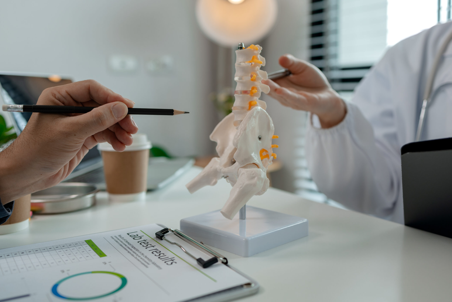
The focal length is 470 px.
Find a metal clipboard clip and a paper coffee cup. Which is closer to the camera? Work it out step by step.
Metal clipboard clip: pixel (195, 245), depth ≈ 55.9 cm
Paper coffee cup: pixel (127, 169), depth ≈ 78.1 cm
Comparison: 55.9 < 78.1
Closer to the camera: metal clipboard clip
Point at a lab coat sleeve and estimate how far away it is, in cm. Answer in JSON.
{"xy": [360, 150], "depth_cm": 91.4}
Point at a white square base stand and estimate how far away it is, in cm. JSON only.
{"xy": [245, 230], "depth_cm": 58.1}
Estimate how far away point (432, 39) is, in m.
0.979
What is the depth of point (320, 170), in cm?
95.8
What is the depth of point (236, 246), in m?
0.564
